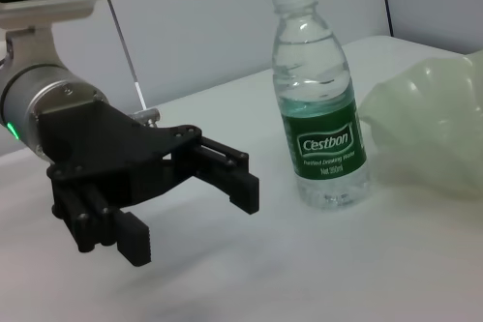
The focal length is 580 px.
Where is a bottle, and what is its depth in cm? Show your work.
Location: (313, 82)
Endpoints: (278, 101), (352, 86)
Size in pixels = sqrt((352 - 278)^2 + (101 - 86)^2) = 76 px
Physical size: about 5.7 cm
Distance = focal length * physical size / size in pixels = 580 * 5.7 / 76 = 43.5 cm
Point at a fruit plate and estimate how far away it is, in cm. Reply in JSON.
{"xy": [433, 118], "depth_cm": 54.1}
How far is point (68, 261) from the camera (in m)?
0.481
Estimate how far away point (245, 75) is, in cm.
89.1
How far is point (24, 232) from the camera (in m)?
0.550
